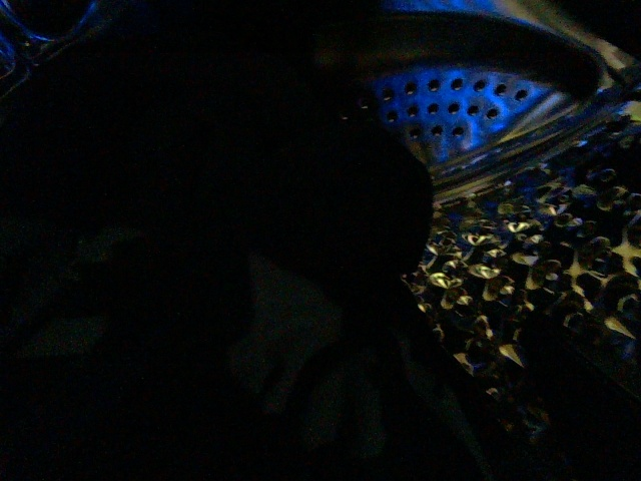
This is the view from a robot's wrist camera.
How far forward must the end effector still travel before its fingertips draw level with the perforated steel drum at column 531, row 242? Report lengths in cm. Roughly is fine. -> 18
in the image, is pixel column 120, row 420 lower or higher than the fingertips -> lower
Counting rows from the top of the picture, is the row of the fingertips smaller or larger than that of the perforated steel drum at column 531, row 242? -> larger
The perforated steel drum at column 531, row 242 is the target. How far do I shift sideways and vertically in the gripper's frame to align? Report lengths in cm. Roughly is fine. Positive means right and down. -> [15, 8]
